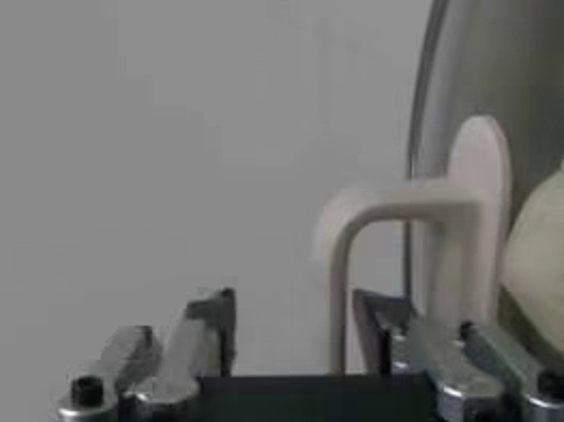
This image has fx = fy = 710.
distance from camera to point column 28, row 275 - 0.50 m
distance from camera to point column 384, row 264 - 0.52 m
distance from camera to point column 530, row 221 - 0.28 m
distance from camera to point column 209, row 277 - 0.51 m
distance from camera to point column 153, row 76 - 0.48 m
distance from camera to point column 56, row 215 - 0.49 m
